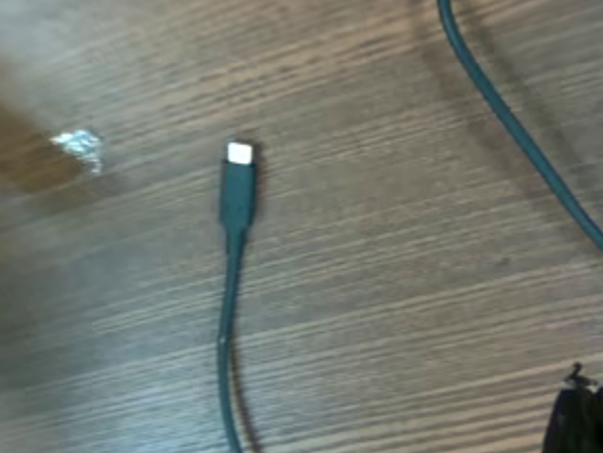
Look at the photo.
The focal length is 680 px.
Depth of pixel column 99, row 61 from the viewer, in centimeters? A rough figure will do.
23 cm.
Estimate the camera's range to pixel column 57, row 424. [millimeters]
277 mm.
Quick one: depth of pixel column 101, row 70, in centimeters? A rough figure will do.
23 cm.
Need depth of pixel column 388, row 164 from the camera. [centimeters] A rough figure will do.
23 cm.
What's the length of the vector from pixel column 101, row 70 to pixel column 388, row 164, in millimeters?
105 mm.
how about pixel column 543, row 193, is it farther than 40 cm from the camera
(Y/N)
N.
